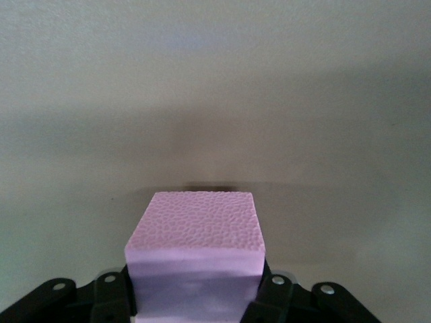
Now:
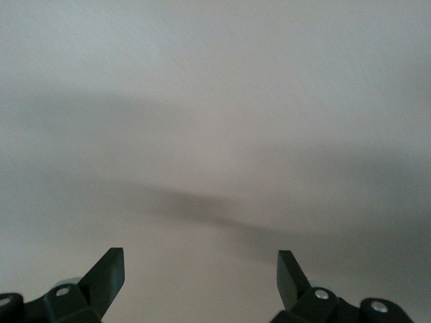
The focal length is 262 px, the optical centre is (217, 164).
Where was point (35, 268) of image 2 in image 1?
out of view
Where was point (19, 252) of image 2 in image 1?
out of view
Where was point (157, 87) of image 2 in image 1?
out of view
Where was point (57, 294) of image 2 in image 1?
on the gripper
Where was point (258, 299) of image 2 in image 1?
[78, 16]
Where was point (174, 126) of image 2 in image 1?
out of view
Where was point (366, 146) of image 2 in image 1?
out of view
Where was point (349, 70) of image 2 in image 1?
out of view
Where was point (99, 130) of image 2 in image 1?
out of view
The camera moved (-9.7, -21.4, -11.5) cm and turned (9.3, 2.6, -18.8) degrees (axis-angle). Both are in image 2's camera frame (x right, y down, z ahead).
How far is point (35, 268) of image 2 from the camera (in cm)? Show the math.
In image 1: out of view, so can't triangulate
Depth ≈ 27.7 cm
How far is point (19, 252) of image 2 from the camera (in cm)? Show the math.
In image 1: out of view, so can't triangulate
Depth ≈ 27.3 cm
